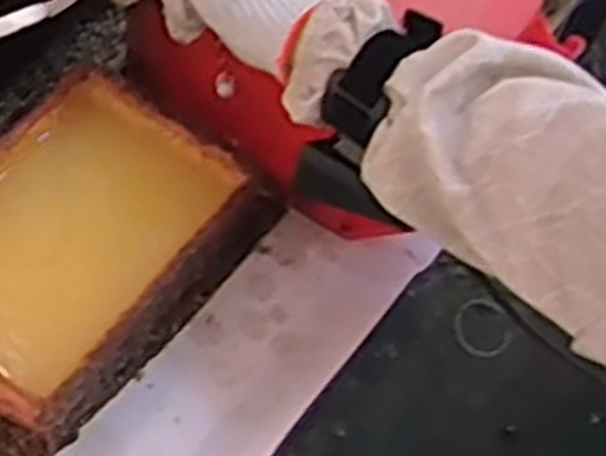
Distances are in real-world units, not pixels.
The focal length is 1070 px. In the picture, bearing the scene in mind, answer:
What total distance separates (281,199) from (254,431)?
15.6 centimetres

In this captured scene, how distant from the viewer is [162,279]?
56.6 cm

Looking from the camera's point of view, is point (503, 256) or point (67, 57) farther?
point (67, 57)

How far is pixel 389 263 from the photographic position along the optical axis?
0.659 metres

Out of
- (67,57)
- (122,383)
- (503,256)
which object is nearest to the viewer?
(503,256)

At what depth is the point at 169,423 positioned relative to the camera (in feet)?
1.924

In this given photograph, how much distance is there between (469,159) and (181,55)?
23.1 cm

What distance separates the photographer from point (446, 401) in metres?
1.531

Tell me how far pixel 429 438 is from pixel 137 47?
983mm

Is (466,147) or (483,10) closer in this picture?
(466,147)

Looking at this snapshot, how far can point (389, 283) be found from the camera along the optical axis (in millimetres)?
650

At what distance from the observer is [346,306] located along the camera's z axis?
0.640 m

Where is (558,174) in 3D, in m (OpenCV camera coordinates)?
(0.100, -0.021, 0.432)

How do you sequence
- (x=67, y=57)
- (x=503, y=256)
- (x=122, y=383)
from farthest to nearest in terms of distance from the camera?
(x=67, y=57) > (x=122, y=383) > (x=503, y=256)

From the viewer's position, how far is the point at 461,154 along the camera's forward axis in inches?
18.63

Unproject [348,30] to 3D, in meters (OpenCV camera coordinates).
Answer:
(0.021, -0.093, 0.512)

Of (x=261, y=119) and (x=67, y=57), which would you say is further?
(x=67, y=57)

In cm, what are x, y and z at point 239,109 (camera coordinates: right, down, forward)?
(-3.8, -7.0, 63.7)

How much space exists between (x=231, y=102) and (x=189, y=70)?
32 mm

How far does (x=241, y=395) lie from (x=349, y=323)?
7.8cm

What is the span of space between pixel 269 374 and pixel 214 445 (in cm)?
5.6

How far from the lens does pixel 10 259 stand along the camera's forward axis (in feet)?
2.403

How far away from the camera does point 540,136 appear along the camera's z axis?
0.440 m
